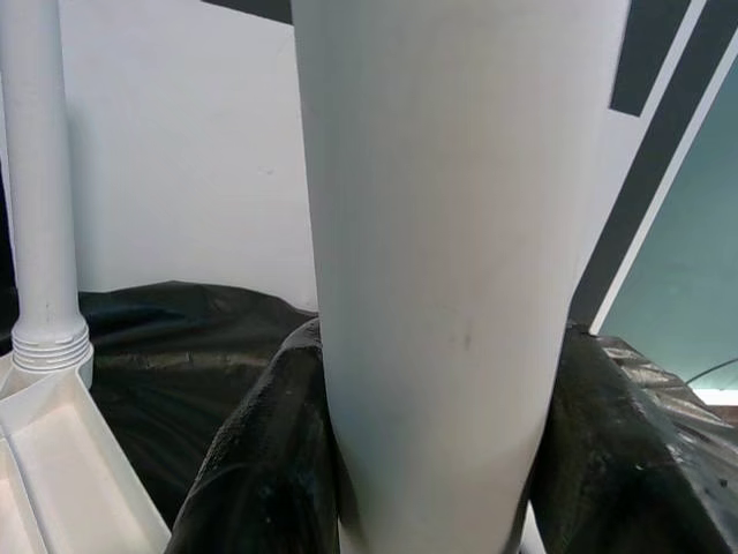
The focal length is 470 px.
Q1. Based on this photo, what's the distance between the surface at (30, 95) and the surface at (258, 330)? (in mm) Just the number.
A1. 312

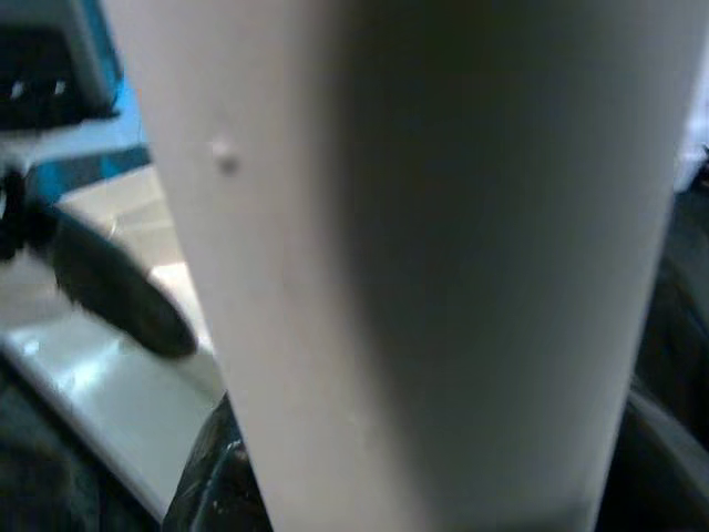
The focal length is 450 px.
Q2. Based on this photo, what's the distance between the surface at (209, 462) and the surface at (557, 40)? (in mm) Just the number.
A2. 63

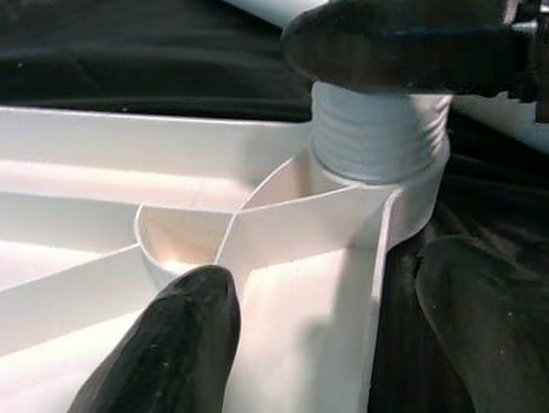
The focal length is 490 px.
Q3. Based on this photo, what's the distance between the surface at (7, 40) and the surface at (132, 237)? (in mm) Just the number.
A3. 228

